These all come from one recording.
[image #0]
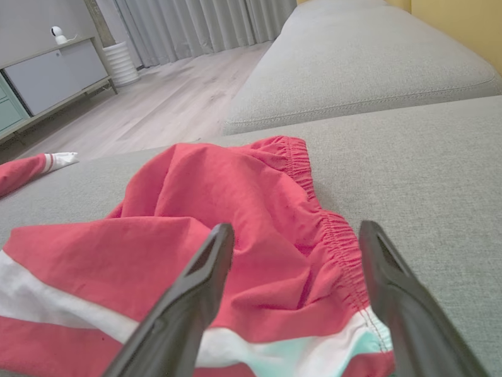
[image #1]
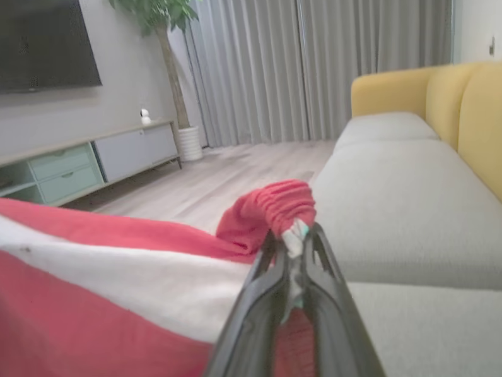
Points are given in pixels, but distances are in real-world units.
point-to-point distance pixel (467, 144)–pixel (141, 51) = 3.15 meters
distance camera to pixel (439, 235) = 0.58 meters
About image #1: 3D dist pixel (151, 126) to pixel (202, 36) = 1.68 meters
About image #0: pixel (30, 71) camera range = 2.25 meters
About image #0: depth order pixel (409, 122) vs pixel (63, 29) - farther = pixel (63, 29)
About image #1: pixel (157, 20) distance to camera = 3.24 meters
